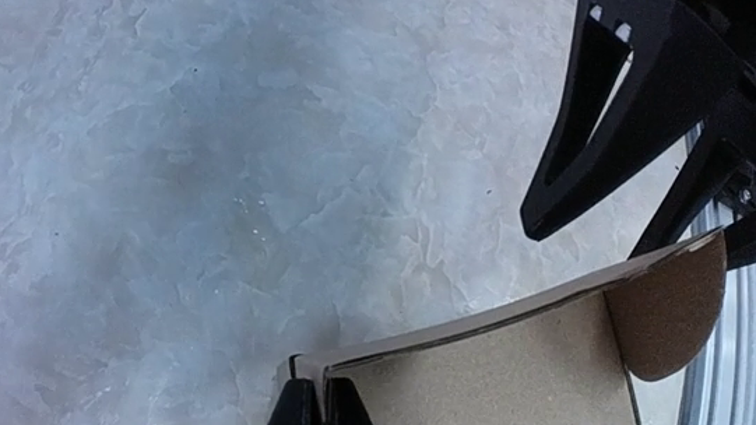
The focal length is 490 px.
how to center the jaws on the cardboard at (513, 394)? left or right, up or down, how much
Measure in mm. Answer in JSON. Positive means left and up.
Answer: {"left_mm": -59, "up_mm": -34}
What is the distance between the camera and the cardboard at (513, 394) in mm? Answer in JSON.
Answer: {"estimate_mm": 127}
